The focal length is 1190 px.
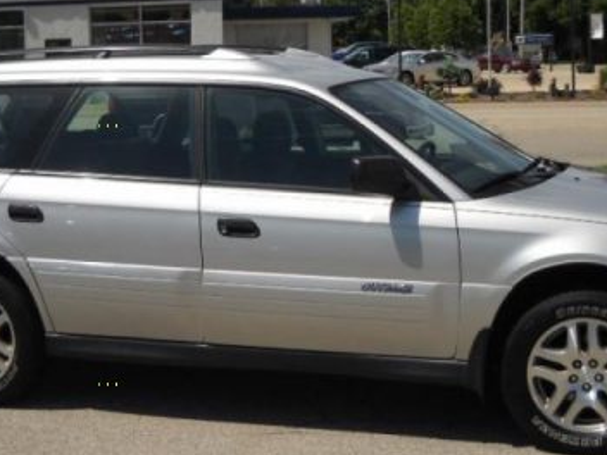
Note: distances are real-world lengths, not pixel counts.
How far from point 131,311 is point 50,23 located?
3553 centimetres

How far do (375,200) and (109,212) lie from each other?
1313mm

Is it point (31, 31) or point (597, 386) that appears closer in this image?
point (597, 386)

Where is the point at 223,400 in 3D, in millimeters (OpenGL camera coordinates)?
(-419, -905, -6221)

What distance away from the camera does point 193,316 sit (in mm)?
5640

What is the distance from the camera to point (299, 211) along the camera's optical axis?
5.45 m

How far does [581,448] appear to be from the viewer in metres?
5.17

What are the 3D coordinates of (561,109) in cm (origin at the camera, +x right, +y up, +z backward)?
(704, 322, -3225)

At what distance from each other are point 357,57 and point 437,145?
44459 mm

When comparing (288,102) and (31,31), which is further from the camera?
(31,31)

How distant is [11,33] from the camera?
1575 inches

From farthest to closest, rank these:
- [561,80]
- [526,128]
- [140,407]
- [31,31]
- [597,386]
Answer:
[561,80], [31,31], [526,128], [140,407], [597,386]

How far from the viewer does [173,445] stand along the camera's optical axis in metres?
5.51

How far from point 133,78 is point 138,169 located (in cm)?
49

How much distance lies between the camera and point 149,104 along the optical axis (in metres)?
5.89

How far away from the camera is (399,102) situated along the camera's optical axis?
242 inches

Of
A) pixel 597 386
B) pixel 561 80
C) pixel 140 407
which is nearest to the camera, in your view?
pixel 597 386

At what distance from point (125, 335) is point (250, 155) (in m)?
1.08

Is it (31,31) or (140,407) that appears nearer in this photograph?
(140,407)

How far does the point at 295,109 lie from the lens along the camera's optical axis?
5.67 metres

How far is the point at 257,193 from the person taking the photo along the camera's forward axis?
5.57 meters

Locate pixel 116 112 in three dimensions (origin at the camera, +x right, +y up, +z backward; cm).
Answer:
(-94, 58, -596)

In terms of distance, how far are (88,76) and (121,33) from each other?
112ft
